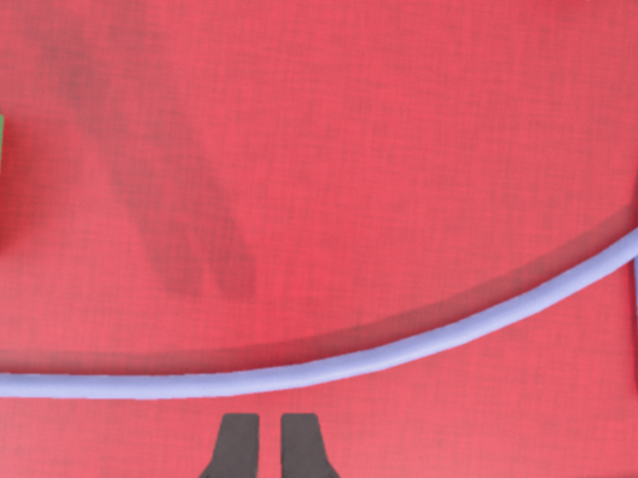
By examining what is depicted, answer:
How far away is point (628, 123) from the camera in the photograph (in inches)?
7.59

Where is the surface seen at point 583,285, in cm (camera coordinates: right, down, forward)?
(8.2, 1.4, 18.6)

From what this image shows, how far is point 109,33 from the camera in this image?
178mm

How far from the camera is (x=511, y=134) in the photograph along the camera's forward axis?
189mm

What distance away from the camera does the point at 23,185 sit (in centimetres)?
17.7

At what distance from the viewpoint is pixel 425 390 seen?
189 mm

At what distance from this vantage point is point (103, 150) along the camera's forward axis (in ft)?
0.58

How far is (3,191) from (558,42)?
18.1 cm

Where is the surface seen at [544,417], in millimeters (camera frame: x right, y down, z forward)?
(72, 57, 193)

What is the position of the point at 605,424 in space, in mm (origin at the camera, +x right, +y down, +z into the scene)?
(92, 60, 194)

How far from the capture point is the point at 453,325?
0.607 feet

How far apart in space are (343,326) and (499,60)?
9.8 cm

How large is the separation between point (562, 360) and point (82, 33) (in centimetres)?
18.3

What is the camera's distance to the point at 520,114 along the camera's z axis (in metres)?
0.19

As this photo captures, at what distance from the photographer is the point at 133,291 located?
180mm

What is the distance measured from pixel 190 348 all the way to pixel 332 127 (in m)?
0.08

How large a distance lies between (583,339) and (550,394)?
0.067ft
